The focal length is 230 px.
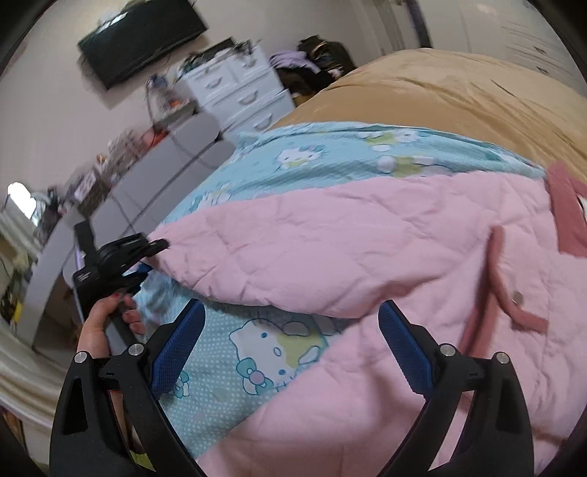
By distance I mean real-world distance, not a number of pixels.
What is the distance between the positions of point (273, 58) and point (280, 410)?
1.733 metres

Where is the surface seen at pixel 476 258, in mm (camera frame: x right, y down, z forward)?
(166, 15, 153)

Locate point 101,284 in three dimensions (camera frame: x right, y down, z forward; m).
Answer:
(-0.221, 0.051, 0.188)

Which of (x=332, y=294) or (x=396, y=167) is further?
(x=396, y=167)

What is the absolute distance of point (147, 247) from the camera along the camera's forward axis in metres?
0.253

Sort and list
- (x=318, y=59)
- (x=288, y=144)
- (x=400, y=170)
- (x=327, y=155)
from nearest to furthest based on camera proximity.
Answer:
(x=400, y=170) → (x=327, y=155) → (x=288, y=144) → (x=318, y=59)

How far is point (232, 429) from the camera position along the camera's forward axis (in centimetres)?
15.6

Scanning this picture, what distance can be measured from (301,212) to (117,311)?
254 mm

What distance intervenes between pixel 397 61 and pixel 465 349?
1132 mm

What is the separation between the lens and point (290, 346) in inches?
8.12

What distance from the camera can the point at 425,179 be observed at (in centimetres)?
22.6

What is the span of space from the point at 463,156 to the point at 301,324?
0.321 m

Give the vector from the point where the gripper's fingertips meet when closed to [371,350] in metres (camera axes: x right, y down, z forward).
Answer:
(0.062, 0.050, 0.027)

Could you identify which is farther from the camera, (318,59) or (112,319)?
(318,59)

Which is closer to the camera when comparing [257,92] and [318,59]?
[257,92]

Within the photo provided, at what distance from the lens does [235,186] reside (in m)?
0.434

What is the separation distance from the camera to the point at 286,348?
0.679 ft

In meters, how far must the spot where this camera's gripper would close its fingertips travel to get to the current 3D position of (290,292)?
0.062

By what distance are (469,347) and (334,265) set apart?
0.452 feet

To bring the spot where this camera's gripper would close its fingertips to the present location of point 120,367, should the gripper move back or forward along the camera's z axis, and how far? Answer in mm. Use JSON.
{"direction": "back", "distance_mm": 76}

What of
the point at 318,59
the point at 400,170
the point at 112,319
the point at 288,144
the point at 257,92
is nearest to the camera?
the point at 112,319

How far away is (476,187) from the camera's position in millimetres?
188

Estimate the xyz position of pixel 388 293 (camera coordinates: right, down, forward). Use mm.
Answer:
(76, 41, 164)

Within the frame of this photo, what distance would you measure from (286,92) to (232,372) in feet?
4.893

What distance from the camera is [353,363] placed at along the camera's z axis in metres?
0.155

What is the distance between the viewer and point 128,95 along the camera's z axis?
88.4cm

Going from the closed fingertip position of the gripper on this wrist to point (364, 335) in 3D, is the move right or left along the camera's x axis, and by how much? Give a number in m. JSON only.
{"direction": "right", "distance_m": 0.058}
